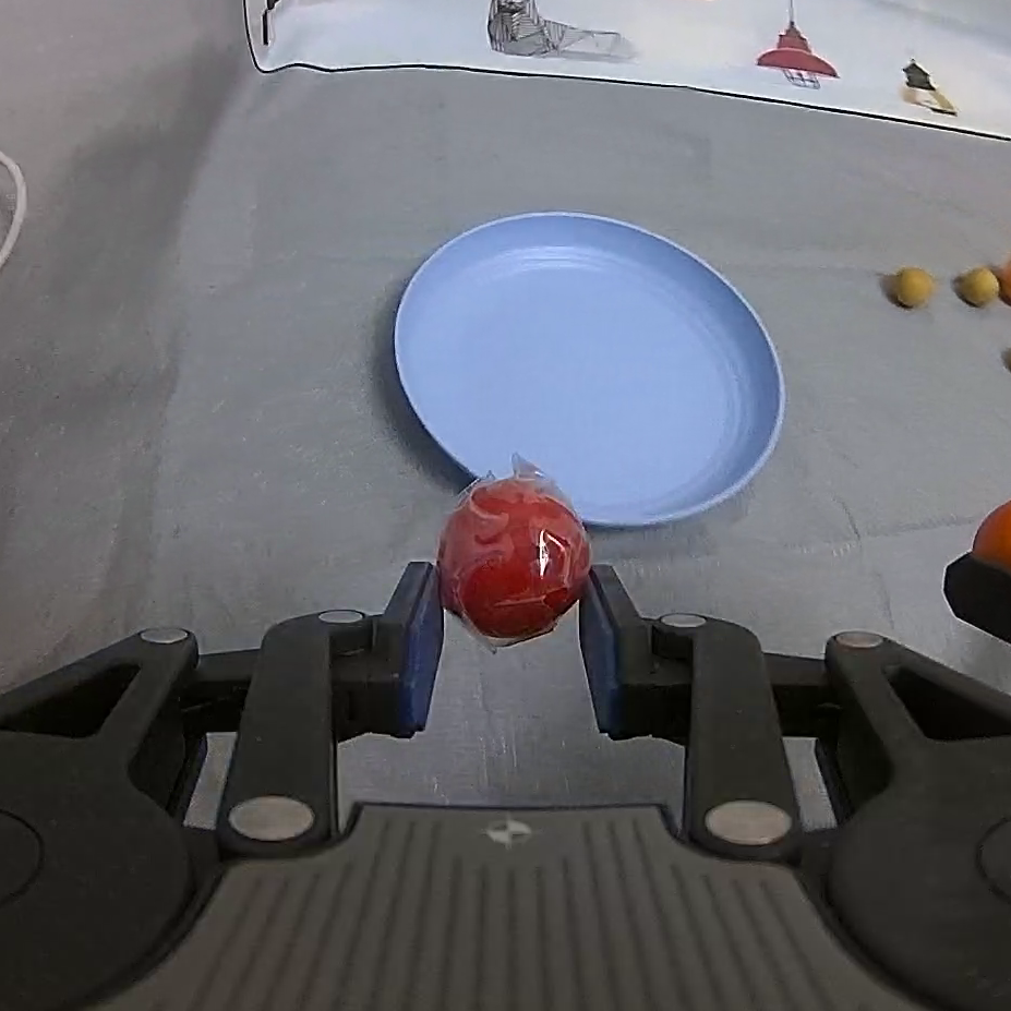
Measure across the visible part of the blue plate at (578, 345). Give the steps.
Physical size: about 20.4 cm
Opposite edges: (406, 290), (775, 441)
Size in the image = sqrt((775 - 406)^2 + (441 - 290)^2) = 399 px
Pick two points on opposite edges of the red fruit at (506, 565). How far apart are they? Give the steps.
Physical size: about 2.8 cm
Opposite edges: (466, 618), (559, 498)
Size in the image = sqrt((559 - 466)^2 + (618 - 498)^2) = 152 px
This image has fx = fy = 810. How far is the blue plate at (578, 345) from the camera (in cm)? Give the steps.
Distance from the camera = focal length * physical size / size in the image = 810 * 20.4 / 399 = 41.4 cm
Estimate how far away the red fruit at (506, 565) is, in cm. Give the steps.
Distance from the camera = focal length * physical size / size in the image = 810 * 2.8 / 152 = 14.9 cm
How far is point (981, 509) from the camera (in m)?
0.408
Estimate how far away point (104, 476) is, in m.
0.305
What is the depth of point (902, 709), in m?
0.075
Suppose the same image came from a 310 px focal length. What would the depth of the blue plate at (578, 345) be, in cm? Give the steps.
Distance from the camera = focal length * physical size / size in the image = 310 * 20.4 / 399 = 15.8 cm
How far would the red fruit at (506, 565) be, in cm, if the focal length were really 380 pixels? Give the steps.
Distance from the camera = focal length * physical size / size in the image = 380 * 2.8 / 152 = 7.0 cm
